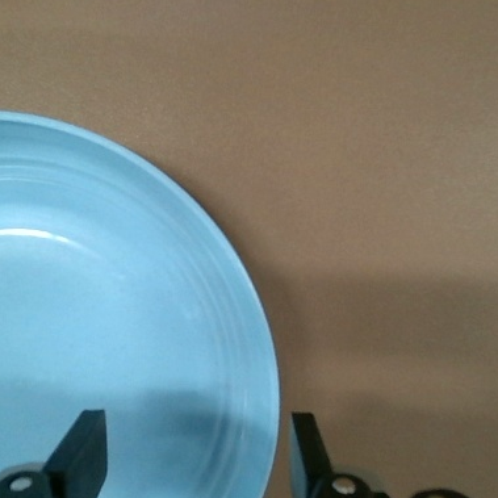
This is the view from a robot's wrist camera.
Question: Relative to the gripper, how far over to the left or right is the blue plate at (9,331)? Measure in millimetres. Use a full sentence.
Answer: Lining my fingers up with the blue plate at (9,331) takes a sideways move of 74 millimetres to the left.

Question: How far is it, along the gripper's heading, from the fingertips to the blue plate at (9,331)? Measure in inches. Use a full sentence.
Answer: The remaining forward travel before the fingers are even with the blue plate at (9,331) is 1.2 inches.

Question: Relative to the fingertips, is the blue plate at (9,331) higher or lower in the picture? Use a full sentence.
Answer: The blue plate at (9,331) is higher in the picture.

